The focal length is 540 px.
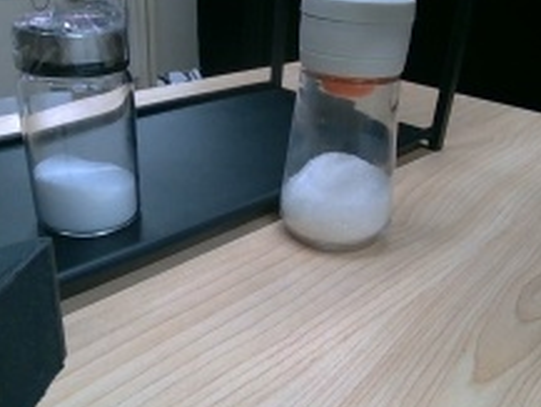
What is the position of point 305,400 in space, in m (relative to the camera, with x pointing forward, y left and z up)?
(0.246, -0.016, -0.090)

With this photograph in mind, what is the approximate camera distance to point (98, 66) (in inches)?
12.05

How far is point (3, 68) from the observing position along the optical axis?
1.680 meters

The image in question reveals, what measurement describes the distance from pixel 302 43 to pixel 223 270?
0.480ft

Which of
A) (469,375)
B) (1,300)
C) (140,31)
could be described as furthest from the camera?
(140,31)

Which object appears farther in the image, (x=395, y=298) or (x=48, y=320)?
(x=395, y=298)

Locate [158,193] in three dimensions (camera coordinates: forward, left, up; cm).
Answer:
(40.8, 8.4, 0.7)

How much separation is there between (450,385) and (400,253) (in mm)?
123

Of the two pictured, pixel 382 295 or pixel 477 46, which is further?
pixel 477 46

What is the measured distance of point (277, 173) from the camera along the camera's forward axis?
0.454 meters

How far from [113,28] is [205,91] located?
0.403m

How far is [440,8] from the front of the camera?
103.8 centimetres

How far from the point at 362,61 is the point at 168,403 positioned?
0.209m

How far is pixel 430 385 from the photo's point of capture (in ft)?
0.846

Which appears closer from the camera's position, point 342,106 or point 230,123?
point 342,106

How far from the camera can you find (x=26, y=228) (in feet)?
1.171

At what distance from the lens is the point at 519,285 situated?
339mm

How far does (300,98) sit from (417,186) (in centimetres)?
17.1

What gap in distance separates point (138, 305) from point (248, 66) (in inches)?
48.40

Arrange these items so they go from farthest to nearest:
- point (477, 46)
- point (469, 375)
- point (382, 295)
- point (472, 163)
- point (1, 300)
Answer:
point (477, 46), point (472, 163), point (382, 295), point (469, 375), point (1, 300)

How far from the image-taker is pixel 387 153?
0.352 m

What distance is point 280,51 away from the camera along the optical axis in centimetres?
65.9

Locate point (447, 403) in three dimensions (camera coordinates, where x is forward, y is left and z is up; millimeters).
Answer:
(249, -82, -93)
